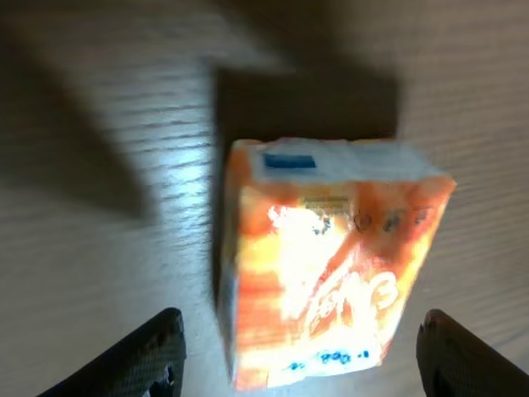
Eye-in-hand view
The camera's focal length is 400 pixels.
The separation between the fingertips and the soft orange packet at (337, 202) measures 1.4 in.
